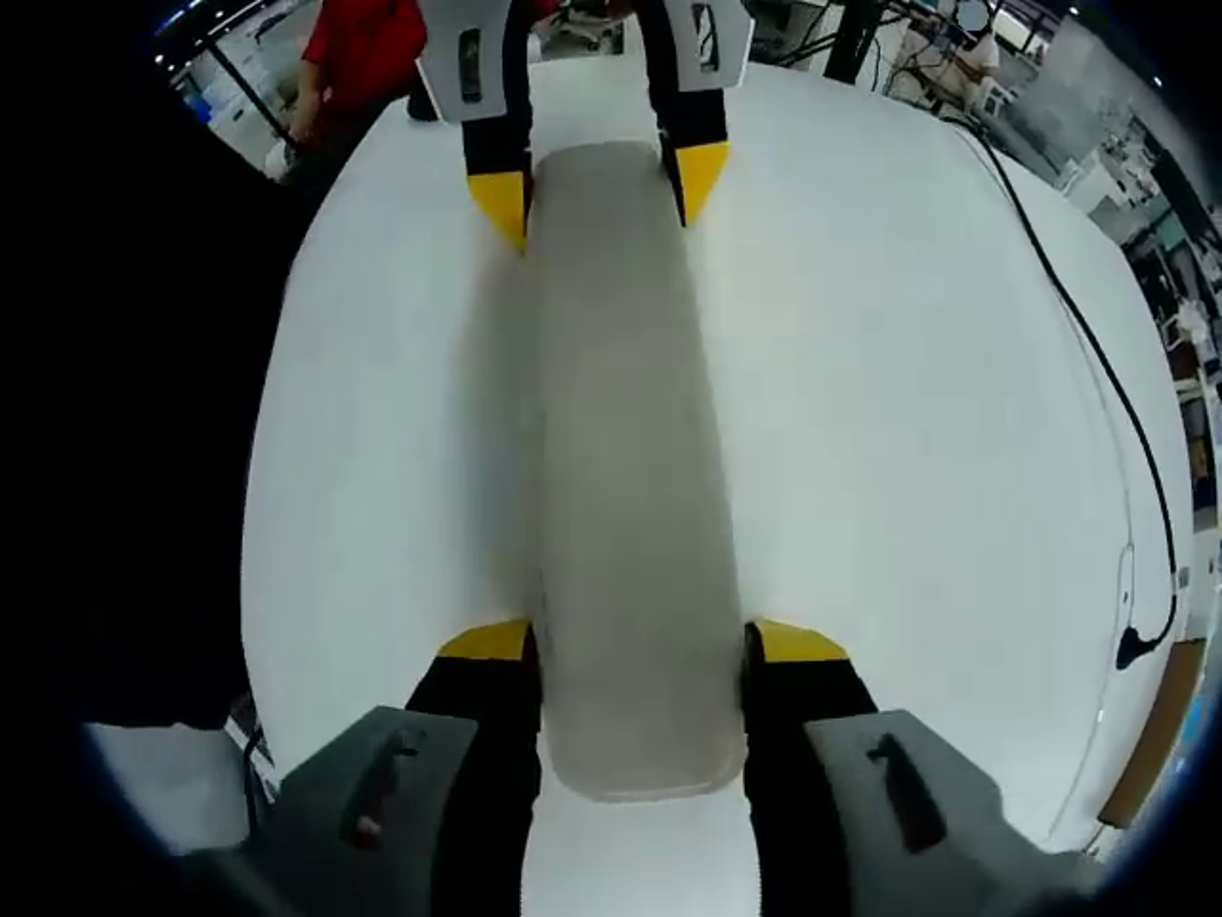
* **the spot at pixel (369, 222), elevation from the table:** 0in
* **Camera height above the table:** 5in
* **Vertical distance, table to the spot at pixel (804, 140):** 0in
